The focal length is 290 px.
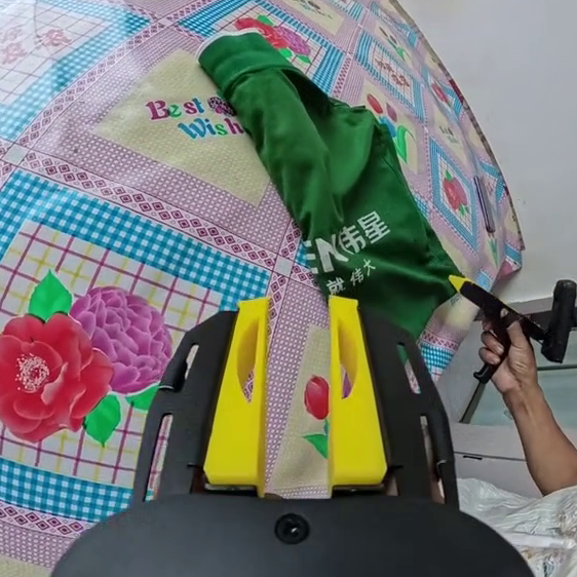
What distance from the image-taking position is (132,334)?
205mm

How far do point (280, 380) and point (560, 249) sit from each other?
1250mm

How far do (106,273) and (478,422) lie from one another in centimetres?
275.1

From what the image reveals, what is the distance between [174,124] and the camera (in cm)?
25.8

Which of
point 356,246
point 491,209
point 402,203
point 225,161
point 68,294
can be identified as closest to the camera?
point 68,294

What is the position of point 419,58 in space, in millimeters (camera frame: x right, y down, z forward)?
(492, -909, 846)

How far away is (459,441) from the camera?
1690 millimetres

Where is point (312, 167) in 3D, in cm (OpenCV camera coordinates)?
(2.4, -12.6, 28.7)

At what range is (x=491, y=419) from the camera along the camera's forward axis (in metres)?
1.921

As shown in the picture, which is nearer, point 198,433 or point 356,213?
point 198,433

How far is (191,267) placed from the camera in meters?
0.245

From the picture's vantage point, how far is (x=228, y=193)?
0.278m

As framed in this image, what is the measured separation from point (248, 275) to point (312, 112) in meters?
0.248

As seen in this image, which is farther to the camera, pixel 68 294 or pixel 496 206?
pixel 496 206

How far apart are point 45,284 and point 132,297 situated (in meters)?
0.071

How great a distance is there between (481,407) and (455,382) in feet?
1.484

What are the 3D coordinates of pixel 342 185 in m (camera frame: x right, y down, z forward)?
(0.067, -0.131, 0.348)

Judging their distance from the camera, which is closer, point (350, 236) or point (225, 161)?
point (225, 161)

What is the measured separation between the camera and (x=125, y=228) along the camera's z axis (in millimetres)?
215

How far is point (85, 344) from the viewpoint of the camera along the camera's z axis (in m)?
0.183

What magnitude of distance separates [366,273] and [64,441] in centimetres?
32.8

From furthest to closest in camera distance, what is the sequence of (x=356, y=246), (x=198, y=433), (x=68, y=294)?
(x=356, y=246) → (x=68, y=294) → (x=198, y=433)

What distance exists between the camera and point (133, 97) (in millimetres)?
237
